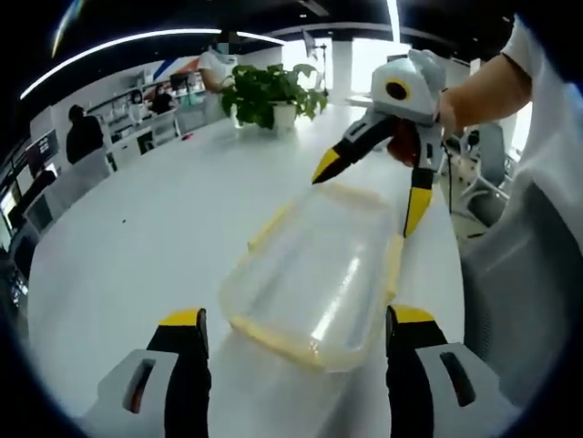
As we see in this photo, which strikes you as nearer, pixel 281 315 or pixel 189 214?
pixel 281 315

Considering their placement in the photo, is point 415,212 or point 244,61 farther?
point 244,61

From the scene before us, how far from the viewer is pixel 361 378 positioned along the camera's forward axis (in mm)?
119

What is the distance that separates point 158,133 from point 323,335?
9.848 feet

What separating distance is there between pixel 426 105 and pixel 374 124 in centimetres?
7.4

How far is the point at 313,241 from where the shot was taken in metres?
0.250

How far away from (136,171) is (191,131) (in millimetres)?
515

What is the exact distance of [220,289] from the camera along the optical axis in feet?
0.637

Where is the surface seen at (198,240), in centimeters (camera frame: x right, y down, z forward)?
(-14.3, 3.0, 25.5)

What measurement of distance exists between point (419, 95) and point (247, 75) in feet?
1.907

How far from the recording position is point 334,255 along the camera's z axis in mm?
231

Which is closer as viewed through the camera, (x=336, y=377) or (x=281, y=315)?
(x=336, y=377)

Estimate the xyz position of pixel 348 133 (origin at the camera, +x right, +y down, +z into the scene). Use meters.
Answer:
(0.066, -0.109, 0.223)

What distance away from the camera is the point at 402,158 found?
215 mm

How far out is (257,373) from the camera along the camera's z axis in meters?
0.126

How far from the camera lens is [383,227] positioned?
0.264 metres

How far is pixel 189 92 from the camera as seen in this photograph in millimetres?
2800
